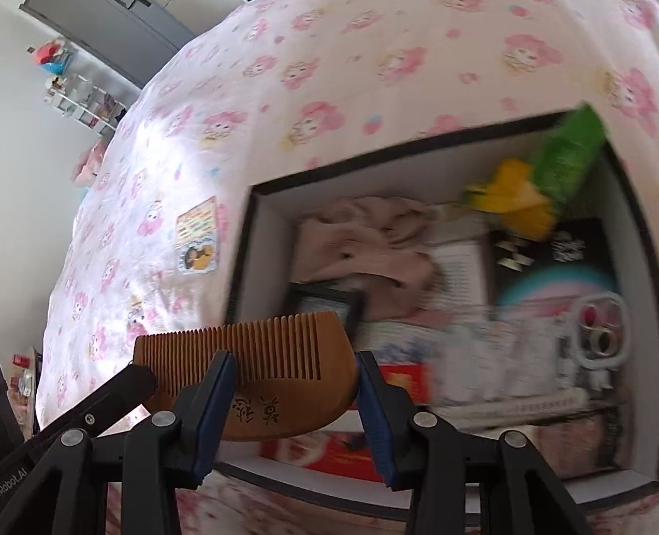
Q1. Estimate how far from the lens the open box @ x=452, y=139 is. Report lengths in mm. Answer in a sentence.
A1. The scene depth at the open box @ x=452, y=139 is 198 mm.

Q2. Between the surface at x=268, y=456 and the surface at x=530, y=349, which is nearer the lens? Answer in a sentence.
A2. Out of the surface at x=530, y=349 and the surface at x=268, y=456, closest to the camera is the surface at x=530, y=349.

Q3. how far past the surface at x=376, y=420 is the surface at x=63, y=328, depth-wise
Report lengths in mm. Answer in a sentence.
A3. In this image, the surface at x=63, y=328 is behind the surface at x=376, y=420 by roughly 526 mm.

Q4. What's the distance between the surface at x=489, y=388 and the surface at x=530, y=349 in mm? Answer in a sentence.
A4. The segment joining the surface at x=489, y=388 and the surface at x=530, y=349 has a length of 36 mm.

Q5. Where along the depth axis is the surface at x=489, y=388, counting from the camera in mm? Answer in a sentence.
A5. From the lens, the surface at x=489, y=388 is about 172 mm away.

Q6. how far past the surface at x=526, y=328 is the surface at x=100, y=68, depth-wise
Report lengths in mm. Answer in a sentence.
A6. The depth of the surface at x=100, y=68 exceeds that of the surface at x=526, y=328 by 1528 mm.

Q7. Between the open box @ x=452, y=139 and the surface at x=268, y=456, what's the distance in mm? Answer in a sentence.
A7. The Euclidean distance from the open box @ x=452, y=139 to the surface at x=268, y=456 measures 279 mm.

